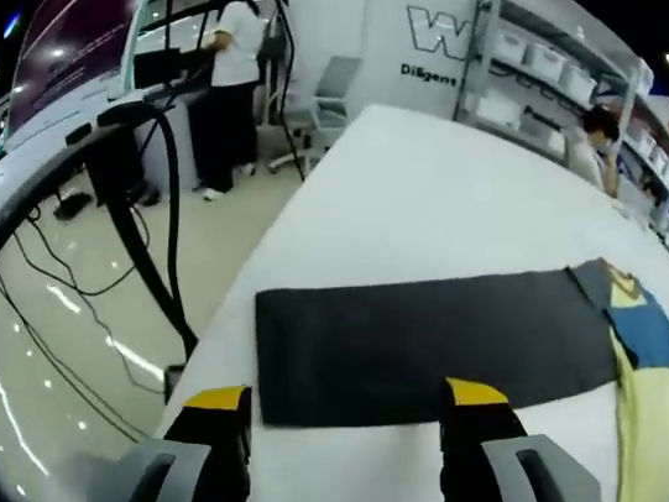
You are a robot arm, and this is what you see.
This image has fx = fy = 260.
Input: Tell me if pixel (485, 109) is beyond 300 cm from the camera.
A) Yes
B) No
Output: B
